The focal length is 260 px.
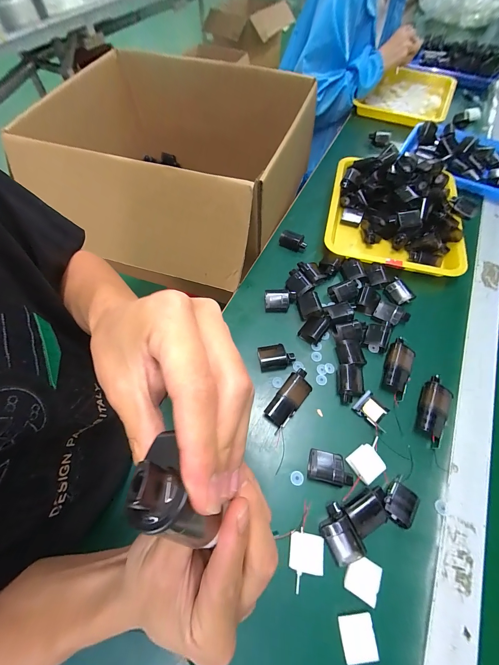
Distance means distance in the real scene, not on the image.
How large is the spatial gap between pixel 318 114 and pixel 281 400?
102.0 cm

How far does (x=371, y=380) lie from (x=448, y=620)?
0.884 feet

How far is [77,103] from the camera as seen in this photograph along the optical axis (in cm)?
80.4

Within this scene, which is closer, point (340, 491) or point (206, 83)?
point (340, 491)

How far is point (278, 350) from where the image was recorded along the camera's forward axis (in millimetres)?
416

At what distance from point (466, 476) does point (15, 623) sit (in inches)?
19.34

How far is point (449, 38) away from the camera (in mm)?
1074

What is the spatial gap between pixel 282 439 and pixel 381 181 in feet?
1.906

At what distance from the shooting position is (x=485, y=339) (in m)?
0.453

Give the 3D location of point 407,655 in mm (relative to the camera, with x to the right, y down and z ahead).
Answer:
(159, 326, 262)

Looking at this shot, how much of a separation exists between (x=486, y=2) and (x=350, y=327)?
6.407ft

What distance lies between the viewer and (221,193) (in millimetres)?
423

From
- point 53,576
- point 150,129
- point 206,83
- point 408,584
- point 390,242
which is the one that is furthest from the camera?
point 150,129

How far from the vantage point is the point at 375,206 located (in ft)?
1.873

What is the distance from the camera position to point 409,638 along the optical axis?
269 mm

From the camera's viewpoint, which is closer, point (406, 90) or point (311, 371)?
point (311, 371)

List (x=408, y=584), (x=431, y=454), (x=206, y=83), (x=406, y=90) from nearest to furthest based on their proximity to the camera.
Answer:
(x=408, y=584)
(x=431, y=454)
(x=206, y=83)
(x=406, y=90)

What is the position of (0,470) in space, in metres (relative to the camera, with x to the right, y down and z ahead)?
(-0.196, 0.109, 0.205)

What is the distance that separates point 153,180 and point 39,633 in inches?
21.79

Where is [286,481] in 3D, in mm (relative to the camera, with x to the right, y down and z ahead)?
(49, 198, 345)

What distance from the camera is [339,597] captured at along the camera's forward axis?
0.945 feet

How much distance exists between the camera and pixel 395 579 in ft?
0.981

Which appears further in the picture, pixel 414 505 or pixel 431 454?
pixel 431 454
